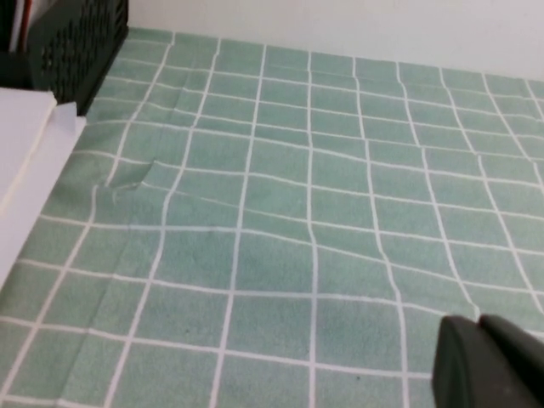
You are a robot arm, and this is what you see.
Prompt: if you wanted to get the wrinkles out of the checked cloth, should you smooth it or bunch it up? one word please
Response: smooth

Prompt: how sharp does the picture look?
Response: it's a bit soft and grainy, though the lines on the cloth are still easy to make out.

Prompt: how far apart the point at column 81, row 38 and point column 418, row 94
Response: ~31.6 cm

Prompt: Let me know the depth of point column 118, row 80.
Response: ~45.0 cm

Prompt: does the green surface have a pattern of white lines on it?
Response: yes, a wavy grid

Prompt: Need depth of the point at column 81, row 38 from the camera.
Response: ~37.4 cm

